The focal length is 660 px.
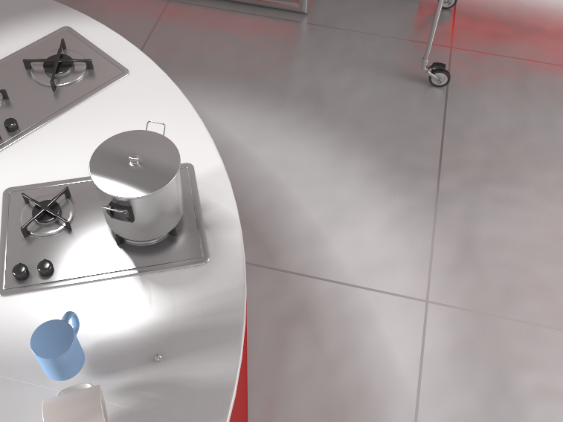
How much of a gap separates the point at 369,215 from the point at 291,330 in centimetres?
60

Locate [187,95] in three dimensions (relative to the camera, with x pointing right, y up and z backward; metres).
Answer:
(-0.44, 0.54, -3.05)

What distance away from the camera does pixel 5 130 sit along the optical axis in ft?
5.52

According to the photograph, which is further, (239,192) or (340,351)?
(239,192)

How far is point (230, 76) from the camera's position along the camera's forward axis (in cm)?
314

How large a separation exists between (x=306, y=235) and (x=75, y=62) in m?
1.14

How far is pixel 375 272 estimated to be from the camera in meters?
2.51

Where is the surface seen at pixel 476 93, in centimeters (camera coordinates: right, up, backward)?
(93, 56, -312)

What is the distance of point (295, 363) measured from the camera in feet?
7.47

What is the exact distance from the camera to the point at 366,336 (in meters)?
2.35

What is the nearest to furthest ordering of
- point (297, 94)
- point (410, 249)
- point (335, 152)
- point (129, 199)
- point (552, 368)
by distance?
point (129, 199) < point (552, 368) < point (410, 249) < point (335, 152) < point (297, 94)

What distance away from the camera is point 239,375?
4.39 feet

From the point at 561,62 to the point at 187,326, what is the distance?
2681 millimetres

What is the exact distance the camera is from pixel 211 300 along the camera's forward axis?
4.64 ft

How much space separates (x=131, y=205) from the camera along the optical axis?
1.34 metres

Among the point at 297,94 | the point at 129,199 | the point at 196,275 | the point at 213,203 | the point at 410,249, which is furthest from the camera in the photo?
the point at 297,94

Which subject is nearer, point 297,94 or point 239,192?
point 239,192

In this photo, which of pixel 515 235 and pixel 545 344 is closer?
pixel 545 344

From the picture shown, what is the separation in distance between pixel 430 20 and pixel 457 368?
195 cm

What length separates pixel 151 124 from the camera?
5.64 feet

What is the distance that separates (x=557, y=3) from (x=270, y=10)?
1.58 meters

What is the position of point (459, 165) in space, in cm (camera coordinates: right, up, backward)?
(77, 20, -285)

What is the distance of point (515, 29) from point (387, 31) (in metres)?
0.69
